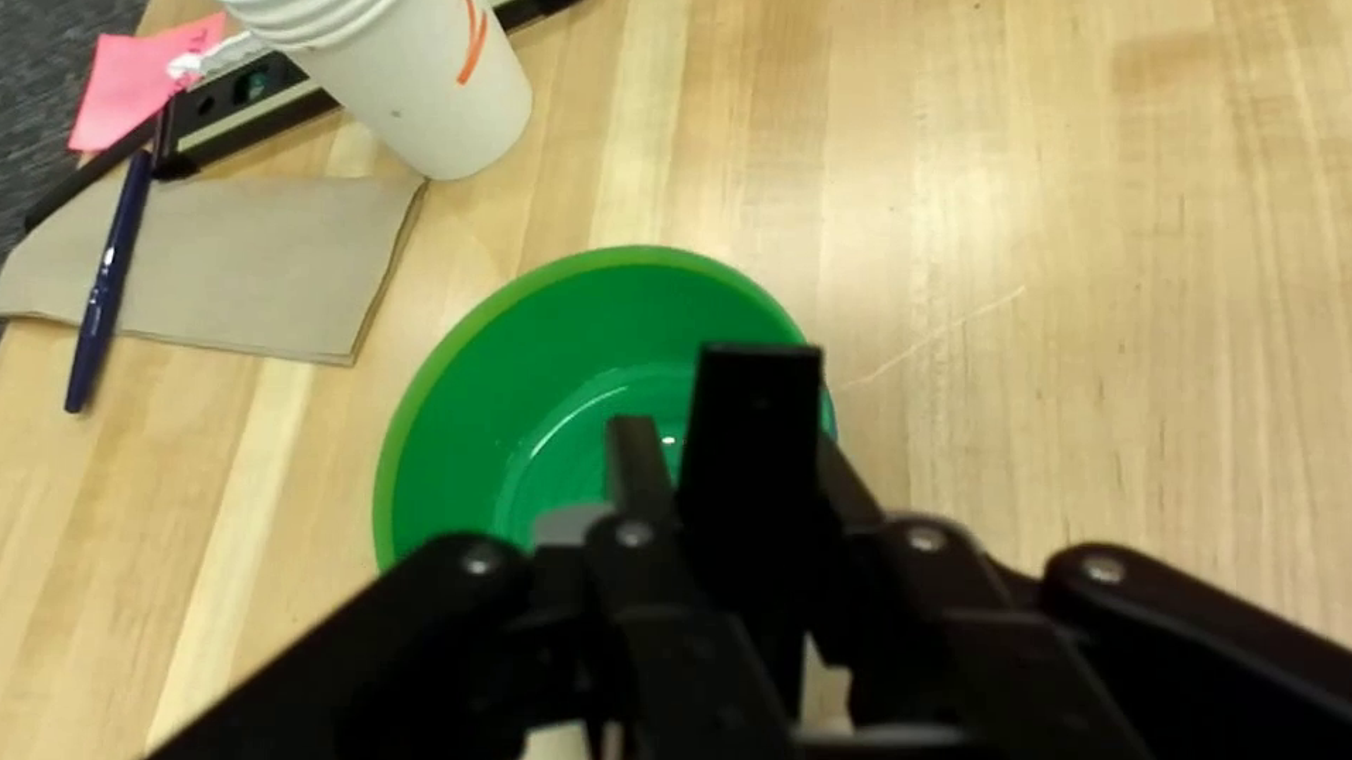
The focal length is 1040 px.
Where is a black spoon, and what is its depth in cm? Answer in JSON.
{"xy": [755, 418], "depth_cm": 14.5}
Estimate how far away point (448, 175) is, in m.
0.408
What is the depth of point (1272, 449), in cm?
24.1
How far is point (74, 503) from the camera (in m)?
0.429
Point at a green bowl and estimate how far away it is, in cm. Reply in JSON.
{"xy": [493, 404], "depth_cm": 30.3}
